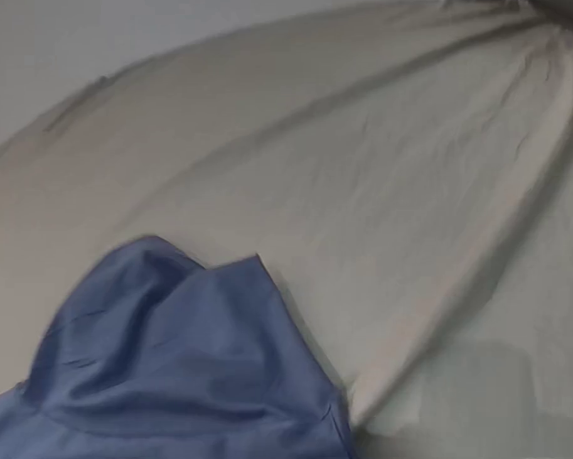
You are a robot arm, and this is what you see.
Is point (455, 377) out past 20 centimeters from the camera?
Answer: no
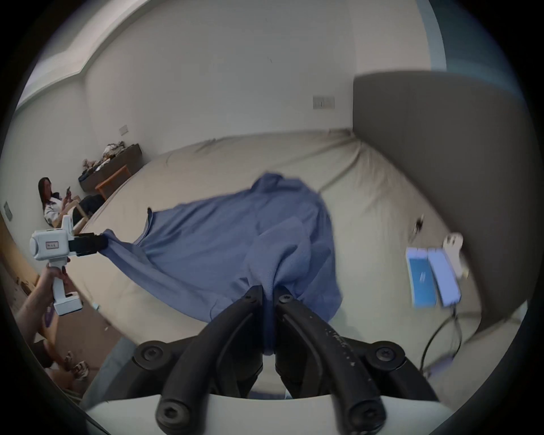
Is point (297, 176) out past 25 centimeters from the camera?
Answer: yes
